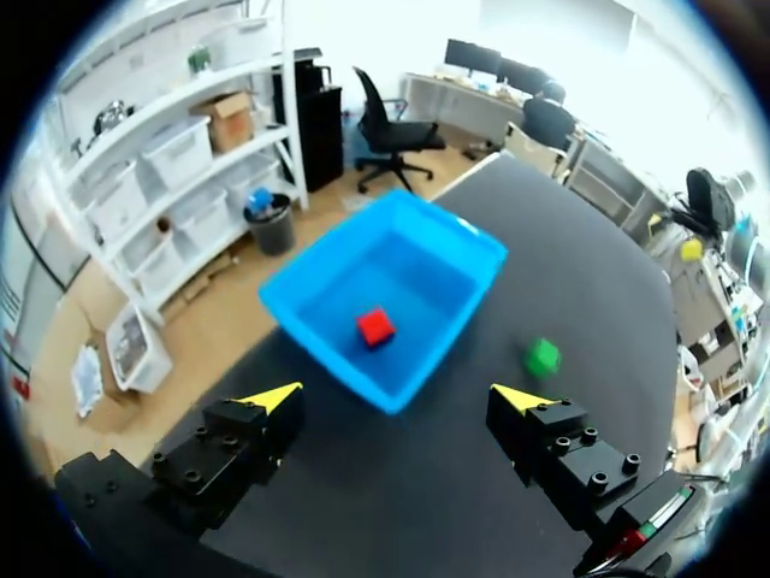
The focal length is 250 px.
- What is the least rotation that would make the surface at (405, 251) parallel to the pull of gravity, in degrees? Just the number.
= 88
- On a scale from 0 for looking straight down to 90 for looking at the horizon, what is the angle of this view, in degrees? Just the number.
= 35
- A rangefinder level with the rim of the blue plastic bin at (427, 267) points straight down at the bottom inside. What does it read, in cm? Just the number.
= 6.9
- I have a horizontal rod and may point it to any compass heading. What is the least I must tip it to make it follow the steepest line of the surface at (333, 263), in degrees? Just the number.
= 86
